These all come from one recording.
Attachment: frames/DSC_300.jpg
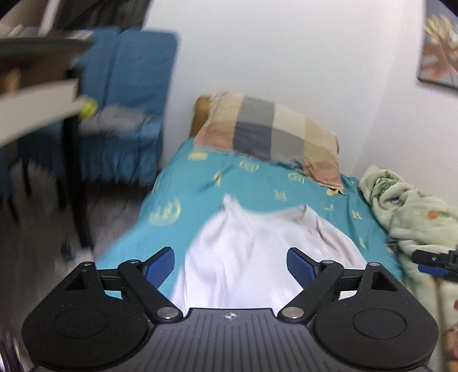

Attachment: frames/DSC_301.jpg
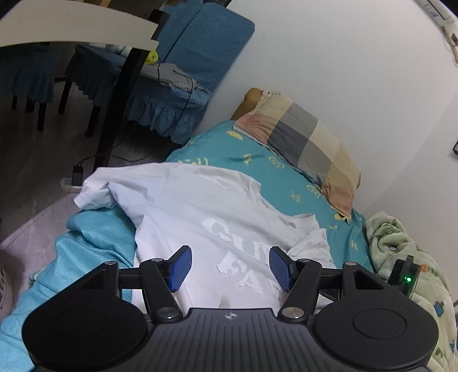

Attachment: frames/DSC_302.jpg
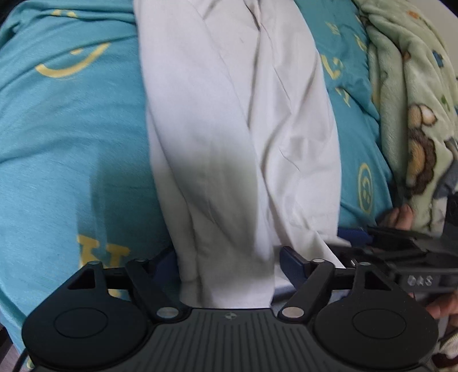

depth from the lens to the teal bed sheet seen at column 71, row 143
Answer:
12.6 cm
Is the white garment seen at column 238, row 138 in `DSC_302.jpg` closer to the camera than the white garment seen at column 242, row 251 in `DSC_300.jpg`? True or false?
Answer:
true
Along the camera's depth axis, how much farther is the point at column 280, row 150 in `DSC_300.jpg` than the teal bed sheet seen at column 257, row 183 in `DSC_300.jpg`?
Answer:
22.8 cm
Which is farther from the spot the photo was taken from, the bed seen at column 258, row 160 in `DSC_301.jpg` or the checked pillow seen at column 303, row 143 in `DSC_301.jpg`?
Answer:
the checked pillow
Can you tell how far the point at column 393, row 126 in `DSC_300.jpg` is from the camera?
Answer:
97.5 cm
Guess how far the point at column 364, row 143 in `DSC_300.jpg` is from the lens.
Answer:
123.8 cm
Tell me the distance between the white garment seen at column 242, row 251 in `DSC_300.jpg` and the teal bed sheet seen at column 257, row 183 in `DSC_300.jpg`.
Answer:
36.4 cm
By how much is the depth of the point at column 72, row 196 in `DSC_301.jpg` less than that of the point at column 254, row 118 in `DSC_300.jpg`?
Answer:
27.8 cm
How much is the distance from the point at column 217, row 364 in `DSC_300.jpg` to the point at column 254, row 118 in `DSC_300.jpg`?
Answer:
98.3 cm
